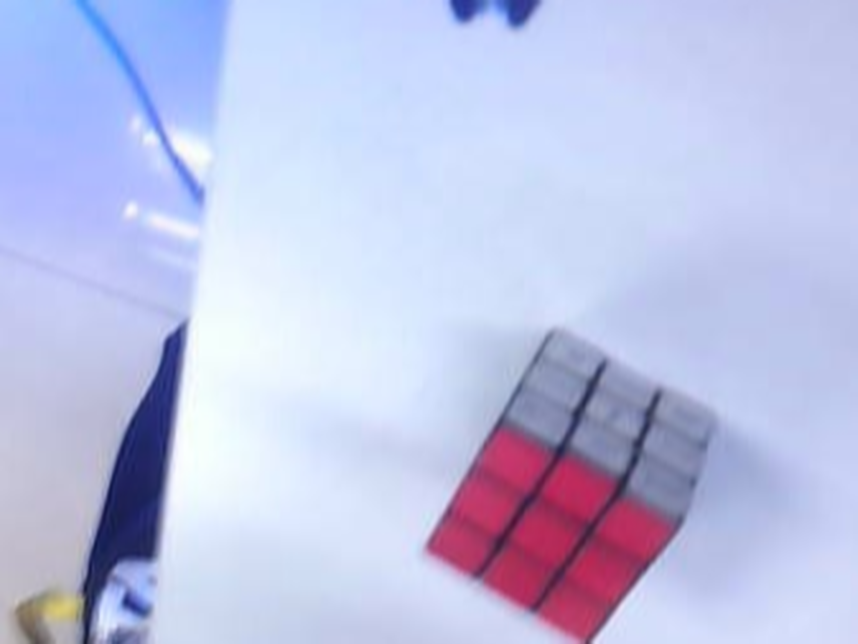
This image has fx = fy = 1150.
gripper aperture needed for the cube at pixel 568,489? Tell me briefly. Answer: The cube at pixel 568,489: about 0.056 metres.
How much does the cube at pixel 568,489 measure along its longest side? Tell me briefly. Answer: 0.080 metres.
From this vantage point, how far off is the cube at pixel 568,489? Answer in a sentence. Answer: I'd estimate 0.319 metres.
